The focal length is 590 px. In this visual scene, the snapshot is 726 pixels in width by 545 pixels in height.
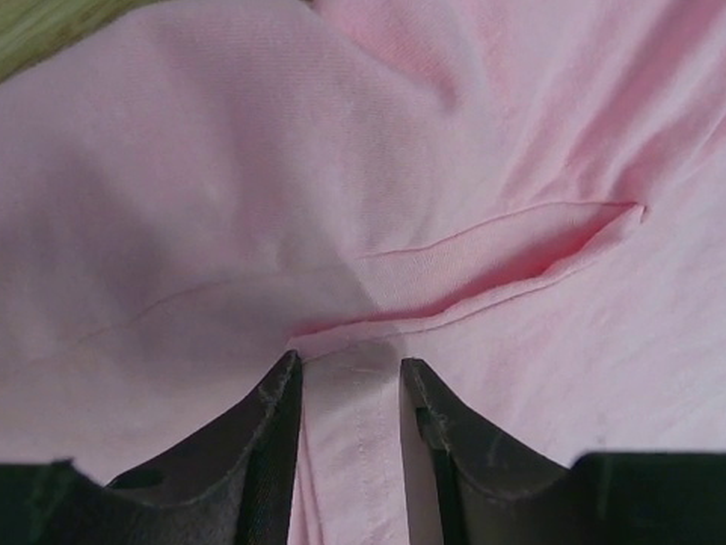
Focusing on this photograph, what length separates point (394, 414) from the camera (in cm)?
17.9

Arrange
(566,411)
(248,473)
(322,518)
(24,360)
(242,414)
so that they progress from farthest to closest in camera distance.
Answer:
1. (566,411)
2. (322,518)
3. (24,360)
4. (242,414)
5. (248,473)

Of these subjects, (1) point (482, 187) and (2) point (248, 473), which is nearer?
(2) point (248, 473)

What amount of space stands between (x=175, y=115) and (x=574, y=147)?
10.3 centimetres

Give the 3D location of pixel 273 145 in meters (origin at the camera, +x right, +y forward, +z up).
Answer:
(-0.018, 0.121, 0.026)

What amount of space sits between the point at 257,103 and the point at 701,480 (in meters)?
0.104

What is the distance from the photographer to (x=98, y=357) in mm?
135

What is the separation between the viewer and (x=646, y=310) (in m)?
0.203

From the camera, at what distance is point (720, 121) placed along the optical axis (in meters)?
0.180

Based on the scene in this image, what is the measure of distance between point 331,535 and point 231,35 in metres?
0.156

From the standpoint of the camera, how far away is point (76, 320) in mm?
128

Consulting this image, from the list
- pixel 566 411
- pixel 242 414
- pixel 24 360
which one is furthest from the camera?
pixel 566 411

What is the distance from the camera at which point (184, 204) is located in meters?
0.125

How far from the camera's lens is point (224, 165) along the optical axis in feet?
0.404

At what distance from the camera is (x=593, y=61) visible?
0.153 meters

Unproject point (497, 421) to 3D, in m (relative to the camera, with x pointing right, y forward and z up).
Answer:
(0.046, 0.199, -0.051)

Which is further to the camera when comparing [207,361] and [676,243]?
[676,243]

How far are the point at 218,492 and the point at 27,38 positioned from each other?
0.099 metres

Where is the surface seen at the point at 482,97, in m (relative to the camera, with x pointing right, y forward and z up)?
(0.026, 0.129, 0.038)

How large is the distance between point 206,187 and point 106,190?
1.9 centimetres

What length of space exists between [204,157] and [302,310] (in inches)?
1.76

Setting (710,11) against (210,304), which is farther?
(710,11)

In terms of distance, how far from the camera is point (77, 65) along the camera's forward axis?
0.366 feet
